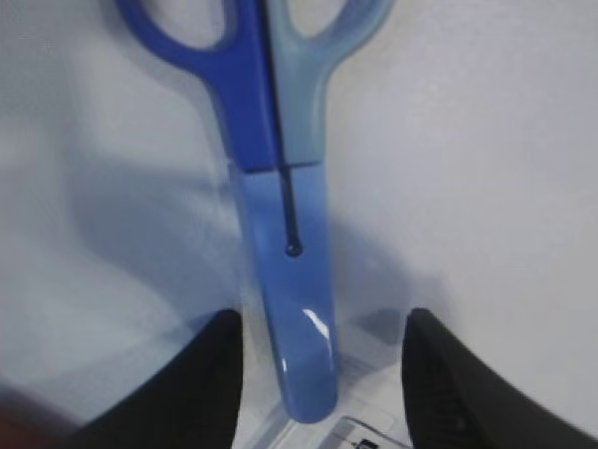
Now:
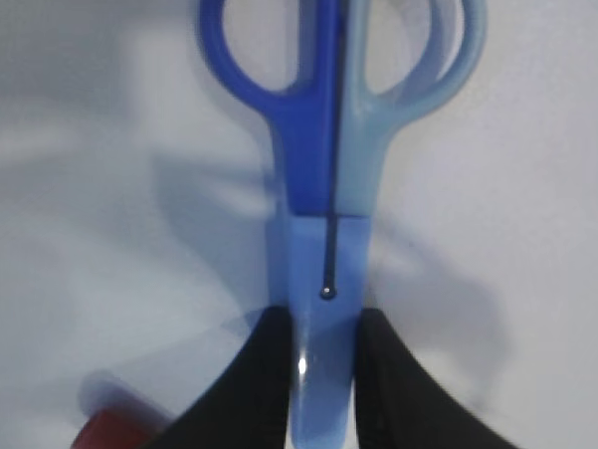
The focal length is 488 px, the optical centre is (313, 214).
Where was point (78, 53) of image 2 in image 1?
out of view
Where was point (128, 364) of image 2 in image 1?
[10, 355]
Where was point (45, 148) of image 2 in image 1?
out of view
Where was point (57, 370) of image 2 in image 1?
out of view
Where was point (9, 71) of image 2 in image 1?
out of view
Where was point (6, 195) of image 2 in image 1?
out of view
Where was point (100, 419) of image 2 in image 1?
out of view
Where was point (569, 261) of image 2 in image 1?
[451, 225]
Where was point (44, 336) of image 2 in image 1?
out of view
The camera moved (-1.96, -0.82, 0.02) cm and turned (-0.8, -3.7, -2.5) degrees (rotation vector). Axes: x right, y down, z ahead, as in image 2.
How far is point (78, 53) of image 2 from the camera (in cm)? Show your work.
Match in image 1: out of view, so can't triangulate
Estimated depth ≈ 9.4 cm
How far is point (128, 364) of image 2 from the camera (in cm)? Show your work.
Match in image 1: (10, 355)
Lens distortion: small
Corrected for the turn = (10, 355) rotated by (0.8, 3.7, 2.5) degrees = (48, 330)
Parallax in x = 48 − 128 = -80 px
Pixels from centre = 48 − 313 = -265 px
Depth = (focal length × move right − pixels from centre × move ahead) / parallax = (488 × (-1.96) − (-265) × 0.02) / (-80) = (-956.48 − (-5.3)) / (-80) = -951.18 / (-80) = 11.9 cm
